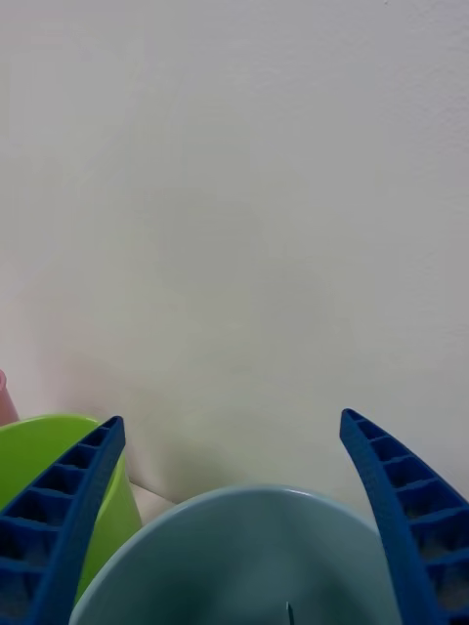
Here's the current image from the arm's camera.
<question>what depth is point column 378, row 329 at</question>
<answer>0.260 metres</answer>
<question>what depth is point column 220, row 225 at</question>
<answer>0.292 metres</answer>
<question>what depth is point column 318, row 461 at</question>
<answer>0.338 metres</answer>
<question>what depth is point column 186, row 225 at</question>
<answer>0.307 metres</answer>
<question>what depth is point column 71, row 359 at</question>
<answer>0.464 metres</answer>
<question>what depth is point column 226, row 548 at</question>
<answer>0.231 metres</answer>
